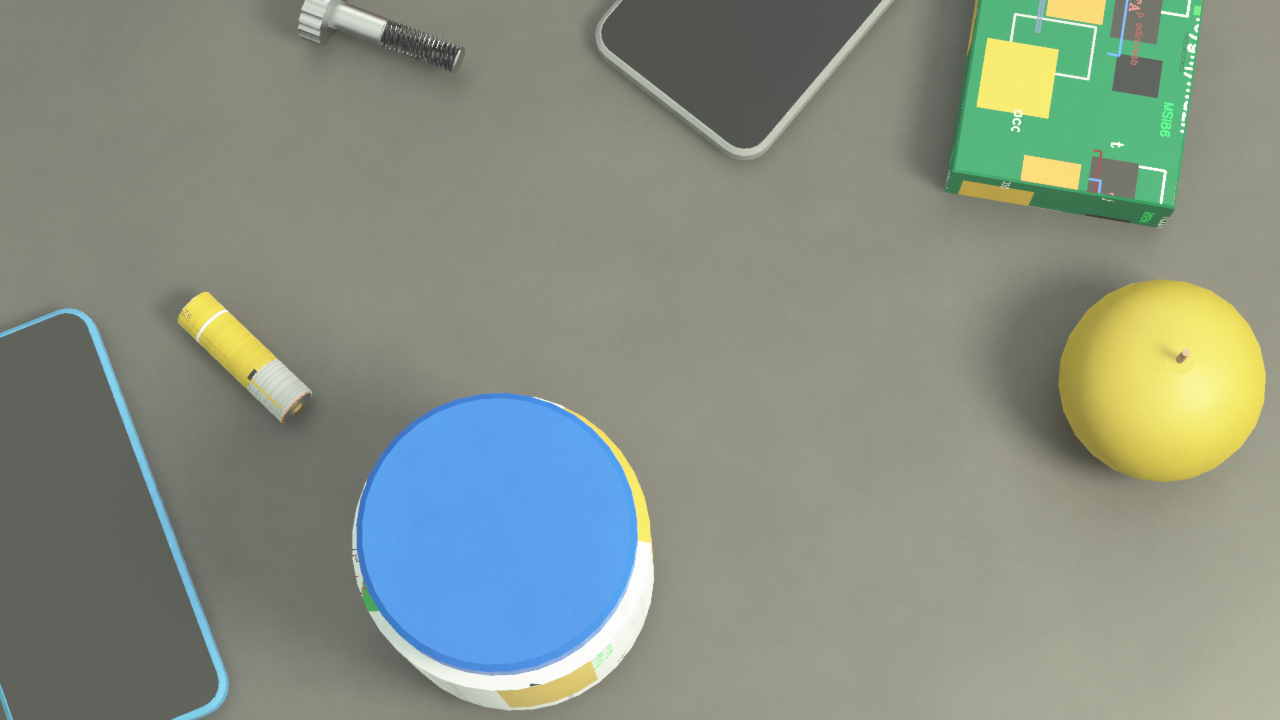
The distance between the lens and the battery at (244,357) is 80.6 centimetres.
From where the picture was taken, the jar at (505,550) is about 70.6 centimetres away.
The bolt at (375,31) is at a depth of 82.8 centimetres.
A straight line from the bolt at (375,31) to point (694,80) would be 10.9 centimetres long.
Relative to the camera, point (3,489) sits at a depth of 80.3 centimetres.
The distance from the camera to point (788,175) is 83.1 centimetres.
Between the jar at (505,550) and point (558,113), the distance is 19.1 centimetres.
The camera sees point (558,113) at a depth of 83.7 centimetres.
